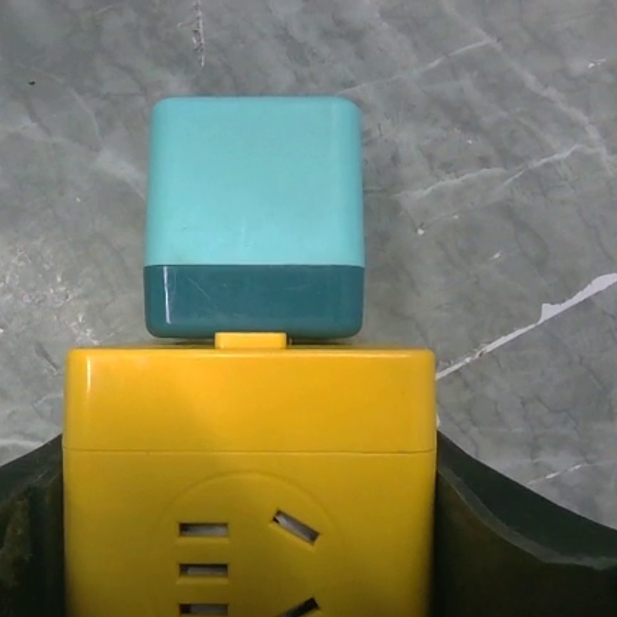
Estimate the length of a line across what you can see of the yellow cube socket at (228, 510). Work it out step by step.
Actual size ≈ 5.7 cm
Edge pixels: (66, 510), (431, 510)
Size in the image = 431 − 66 = 365 px
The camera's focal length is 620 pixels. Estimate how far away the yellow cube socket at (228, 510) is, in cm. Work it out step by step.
Distance = focal length × actual size / size in the image = 620 × 5.7 / 365 = 9.7 cm
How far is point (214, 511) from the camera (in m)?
0.10
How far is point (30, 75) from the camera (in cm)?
15.1
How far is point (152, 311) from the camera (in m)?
0.11
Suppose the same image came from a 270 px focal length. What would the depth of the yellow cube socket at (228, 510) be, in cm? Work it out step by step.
Distance = focal length × actual size / size in the image = 270 × 5.7 / 365 = 4.2 cm
